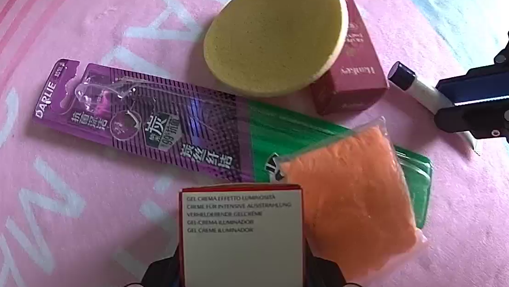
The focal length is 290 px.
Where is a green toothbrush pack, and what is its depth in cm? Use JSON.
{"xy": [288, 132], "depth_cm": 13.0}
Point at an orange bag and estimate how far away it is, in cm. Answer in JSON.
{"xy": [353, 201], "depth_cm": 10.4}
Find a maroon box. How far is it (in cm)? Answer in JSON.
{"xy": [353, 77], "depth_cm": 11.0}
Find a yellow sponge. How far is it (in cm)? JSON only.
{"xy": [275, 31], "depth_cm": 12.1}
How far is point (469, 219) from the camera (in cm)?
12.8
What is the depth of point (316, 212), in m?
0.110
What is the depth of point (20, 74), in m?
0.139
